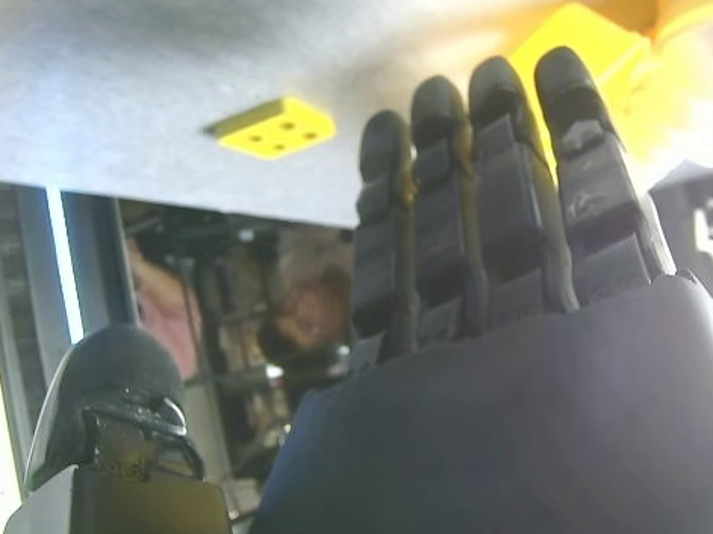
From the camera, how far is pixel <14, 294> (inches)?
15 inches
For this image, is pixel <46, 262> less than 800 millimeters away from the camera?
yes
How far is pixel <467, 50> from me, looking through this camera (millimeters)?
195 millimeters
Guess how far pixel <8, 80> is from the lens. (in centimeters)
16 centimeters
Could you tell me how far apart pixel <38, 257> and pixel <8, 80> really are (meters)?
0.27 meters
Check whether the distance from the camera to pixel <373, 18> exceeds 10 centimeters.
yes
